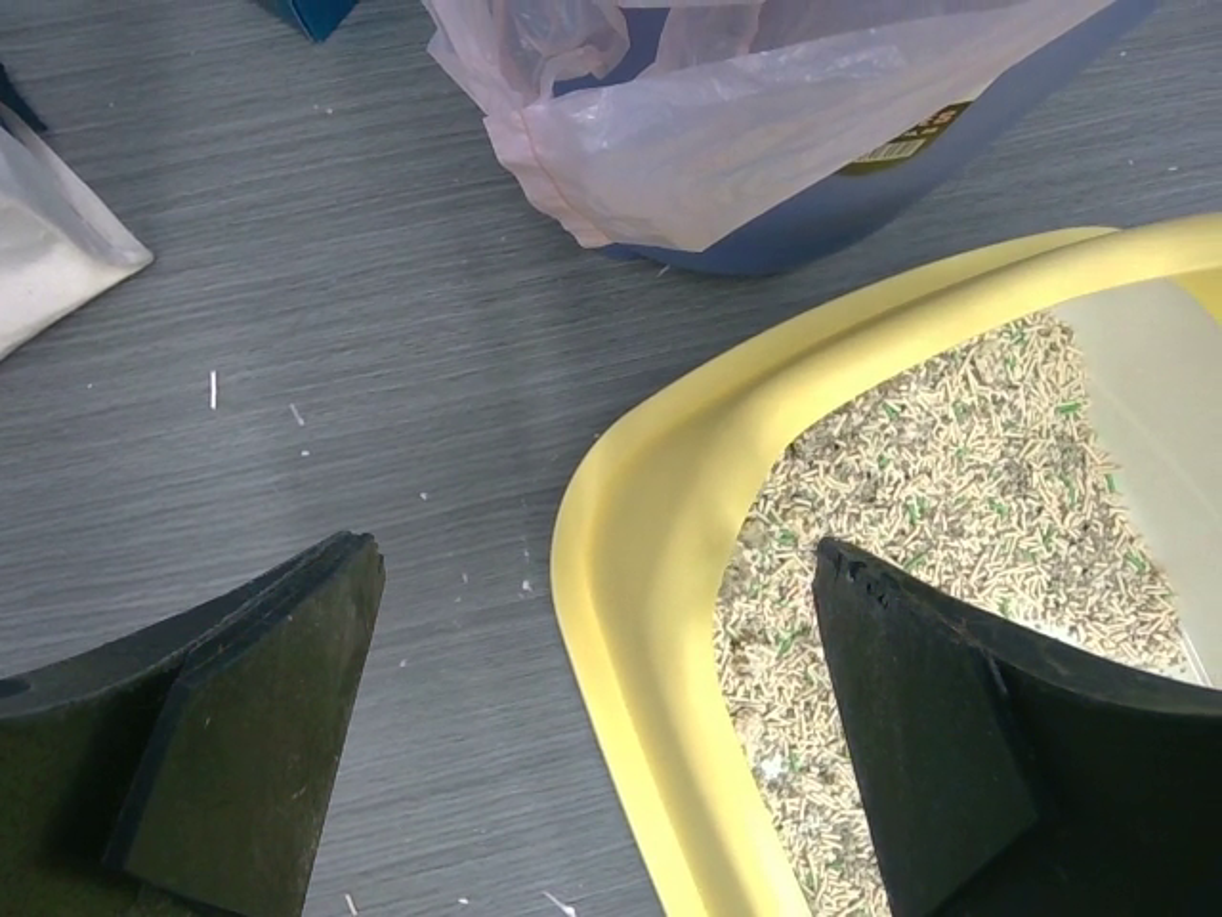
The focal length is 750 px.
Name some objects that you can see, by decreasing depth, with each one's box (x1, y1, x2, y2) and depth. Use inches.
white plastic bag: [0, 107, 153, 359]; 12.2 in
dark blue object: [556, 0, 1157, 275]; 9.5 in
yellow litter box: [552, 216, 1222, 917]; 8.0 in
white plastic bag: [424, 0, 1111, 252]; 4.9 in

